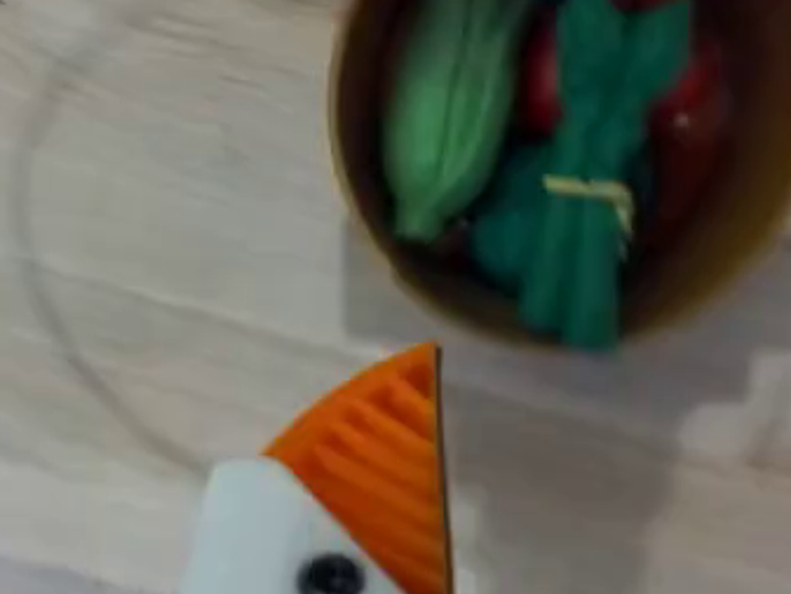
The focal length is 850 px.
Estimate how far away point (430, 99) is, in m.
0.280
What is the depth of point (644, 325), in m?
0.286
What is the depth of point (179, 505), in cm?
38.5
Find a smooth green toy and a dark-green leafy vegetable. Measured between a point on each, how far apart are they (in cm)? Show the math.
Smooth green toy: pixel (456, 81), depth: about 27.8 cm
Dark-green leafy vegetable: pixel (585, 200), depth: about 28.1 cm
Offset in the image plane: about 5.7 cm
Depth offset = 28.1 - 27.8 = 0.3 cm
Straight-line distance = sqrt(offset in the image plane^2 + depth offset^2) = sqrt(5.7^2 + 0.3^2) = 5.7 cm
